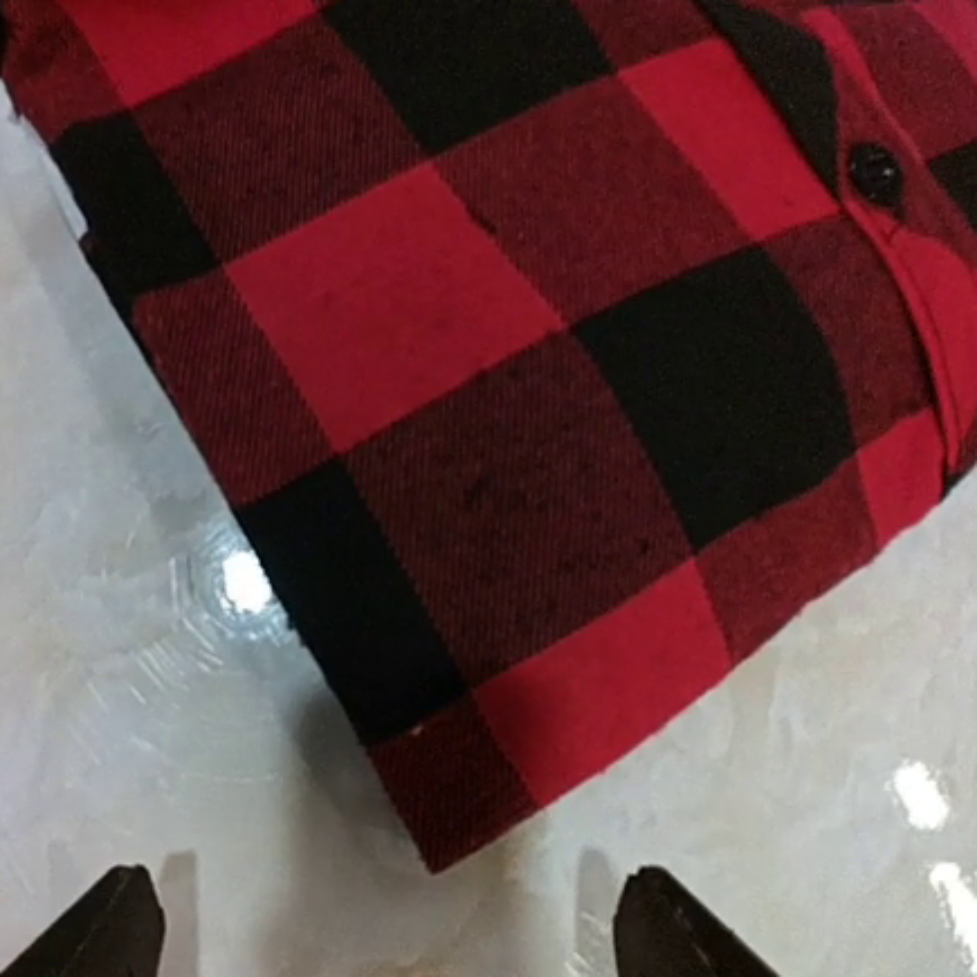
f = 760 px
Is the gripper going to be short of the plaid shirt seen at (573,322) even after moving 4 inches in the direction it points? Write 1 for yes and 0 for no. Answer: 0
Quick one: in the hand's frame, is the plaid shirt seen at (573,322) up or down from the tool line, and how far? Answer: up: 2.6 inches
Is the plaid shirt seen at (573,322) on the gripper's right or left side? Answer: right
